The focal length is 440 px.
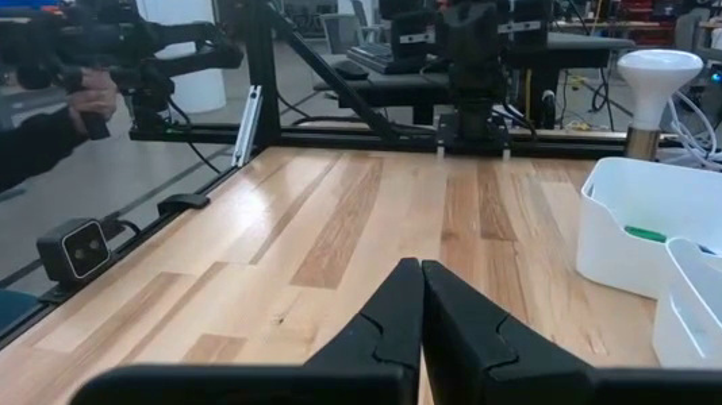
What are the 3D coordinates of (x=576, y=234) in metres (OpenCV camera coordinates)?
(0.240, 0.035, 0.480)

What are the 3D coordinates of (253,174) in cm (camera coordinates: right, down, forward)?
(-16.1, -4.2, 67.2)

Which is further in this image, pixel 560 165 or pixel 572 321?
pixel 560 165

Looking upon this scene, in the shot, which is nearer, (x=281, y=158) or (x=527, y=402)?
(x=527, y=402)

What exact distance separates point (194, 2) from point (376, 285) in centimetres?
388.7

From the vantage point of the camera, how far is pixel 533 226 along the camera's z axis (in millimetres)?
504

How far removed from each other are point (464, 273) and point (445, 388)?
1.166 ft

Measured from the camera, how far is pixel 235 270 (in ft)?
1.43

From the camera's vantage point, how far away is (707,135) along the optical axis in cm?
70.5

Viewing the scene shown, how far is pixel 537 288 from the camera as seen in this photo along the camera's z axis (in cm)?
39.5

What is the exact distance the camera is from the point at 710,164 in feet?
2.00

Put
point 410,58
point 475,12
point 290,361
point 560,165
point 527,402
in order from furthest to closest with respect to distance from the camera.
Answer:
point 560,165 → point 410,58 → point 475,12 → point 290,361 → point 527,402

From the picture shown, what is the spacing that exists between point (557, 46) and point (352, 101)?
0.65m

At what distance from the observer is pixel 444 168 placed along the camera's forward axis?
684 mm

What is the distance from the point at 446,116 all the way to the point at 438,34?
30.7 cm

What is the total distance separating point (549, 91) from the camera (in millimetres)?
1534

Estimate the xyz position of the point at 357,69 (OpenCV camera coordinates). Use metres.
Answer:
(-0.007, -0.319, 1.061)

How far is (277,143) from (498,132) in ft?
1.28

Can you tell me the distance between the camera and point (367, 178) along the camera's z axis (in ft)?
2.13

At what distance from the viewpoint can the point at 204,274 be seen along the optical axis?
1.414 ft

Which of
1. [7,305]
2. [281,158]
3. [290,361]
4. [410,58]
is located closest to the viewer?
[290,361]

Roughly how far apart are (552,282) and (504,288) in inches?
1.81

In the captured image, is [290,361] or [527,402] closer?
[527,402]
